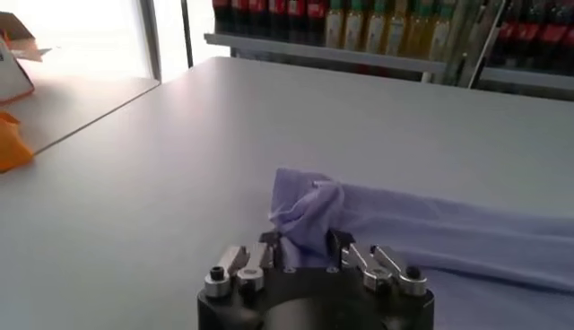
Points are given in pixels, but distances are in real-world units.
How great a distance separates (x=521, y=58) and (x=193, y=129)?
3.743 feet

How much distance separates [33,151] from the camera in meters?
0.30

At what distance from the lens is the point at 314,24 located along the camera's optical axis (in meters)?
1.05

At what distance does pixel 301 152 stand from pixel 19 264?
0.869 feet

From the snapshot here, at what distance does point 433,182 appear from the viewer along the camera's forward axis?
0.32 m

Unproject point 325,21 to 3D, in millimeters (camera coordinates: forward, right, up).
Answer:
(1044, 135, 526)

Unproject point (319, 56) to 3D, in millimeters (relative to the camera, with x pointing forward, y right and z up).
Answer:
(1083, 120, 417)

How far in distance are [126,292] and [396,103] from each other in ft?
1.52

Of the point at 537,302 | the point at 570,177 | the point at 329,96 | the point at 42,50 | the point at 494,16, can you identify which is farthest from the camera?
the point at 42,50

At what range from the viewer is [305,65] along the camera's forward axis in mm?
1333

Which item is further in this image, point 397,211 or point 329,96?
point 329,96

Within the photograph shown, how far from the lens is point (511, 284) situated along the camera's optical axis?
24.0 cm

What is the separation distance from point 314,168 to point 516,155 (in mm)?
275

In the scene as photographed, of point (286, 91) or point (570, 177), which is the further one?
point (286, 91)

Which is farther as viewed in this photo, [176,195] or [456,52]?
[456,52]

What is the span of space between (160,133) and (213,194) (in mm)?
138

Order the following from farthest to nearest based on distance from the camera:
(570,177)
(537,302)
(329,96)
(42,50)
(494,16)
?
(42,50), (494,16), (329,96), (570,177), (537,302)

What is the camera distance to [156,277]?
0.20 m

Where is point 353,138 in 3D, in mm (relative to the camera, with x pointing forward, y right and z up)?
(391, 88, 41)

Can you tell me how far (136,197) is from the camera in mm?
263

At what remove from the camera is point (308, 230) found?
242mm

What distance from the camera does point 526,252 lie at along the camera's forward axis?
0.23 metres

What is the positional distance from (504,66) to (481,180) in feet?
3.02
